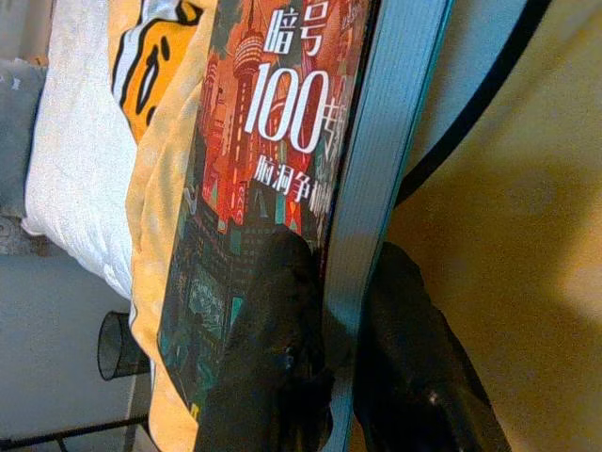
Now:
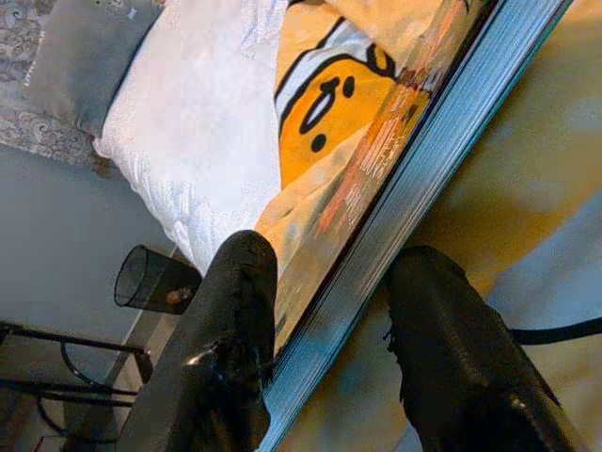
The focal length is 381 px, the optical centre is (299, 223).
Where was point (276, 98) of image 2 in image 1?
[112, 90]
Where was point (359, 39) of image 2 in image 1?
[167, 1]
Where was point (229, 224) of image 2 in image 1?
[128, 240]
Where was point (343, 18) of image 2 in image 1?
out of view
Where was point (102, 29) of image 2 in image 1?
out of view
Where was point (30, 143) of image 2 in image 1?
out of view
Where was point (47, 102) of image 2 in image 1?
out of view
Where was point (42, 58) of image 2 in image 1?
out of view
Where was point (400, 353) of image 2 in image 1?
on the gripper
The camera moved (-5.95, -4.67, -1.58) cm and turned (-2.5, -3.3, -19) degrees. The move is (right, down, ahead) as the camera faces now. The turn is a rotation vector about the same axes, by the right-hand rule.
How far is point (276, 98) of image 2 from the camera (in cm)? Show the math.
Same point in image 1: (112, 90)
Lens distortion: small
Without the rotation = (112, 90) rotated by (2.5, 3.3, 19) degrees = (190, 24)
Shift in x = 190 − 276 = -86 px
Pixels from centre = 190 − 299 = -109 px
Depth = (focal length × move right − pixels from centre × move ahead) / shift = (381 × (-5.95) − (-109) × (-1.58)) / (-86) = (-2266.95 − 172.22) / (-86) = -2439.17 / (-86) = 28.4 cm
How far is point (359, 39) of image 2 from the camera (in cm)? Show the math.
Same point in image 1: (167, 1)
Lens distortion: small
Without the rotation = (167, 1) rotated by (2.5, 3.3, 19) degrees = (270, -47)
Shift in x = 270 − 359 = -89 px
Pixels from centre = 270 − 299 = -29 px
Depth = (focal length × move right − pixels from centre × move ahead) / shift = (381 × (-5.95) − (-29) × (-1.58)) / (-89) = (-2266.95 − 45.82) / (-89) = -2312.77 / (-89) = 26.0 cm
